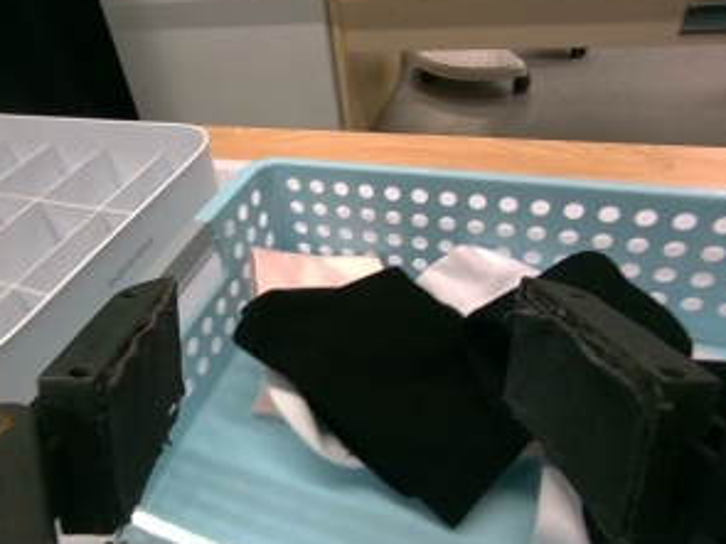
Taking depth into account, the surface at x=680, y=498 and the blue basket @ x=518, y=217 are twenty-two centimetres apart.
From the lens, the blue basket @ x=518, y=217 is about twenty-eight centimetres away.
With the surface at x=680, y=498 set to zero depth, the surface at x=321, y=404 sits at sixteen centimetres.
The depth of the surface at x=284, y=530 is twenty-three centimetres.
Comparing the surface at x=468, y=363 with the surface at x=574, y=370, the object at greater depth is the surface at x=468, y=363.
Looking at the black cloth @ x=394, y=377 and the surface at x=636, y=535, the one further back is the black cloth @ x=394, y=377.
From the viewpoint of this photo, the surface at x=284, y=402 is twenty-four centimetres away.
